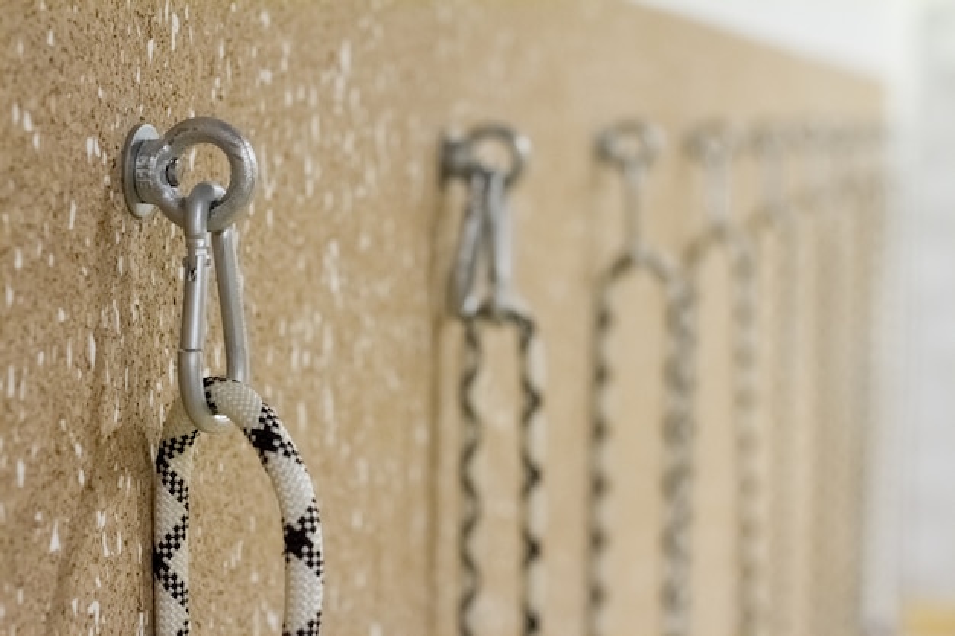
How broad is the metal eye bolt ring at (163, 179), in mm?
35
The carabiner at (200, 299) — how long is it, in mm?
80
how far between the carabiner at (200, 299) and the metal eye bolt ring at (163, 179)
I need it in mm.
44
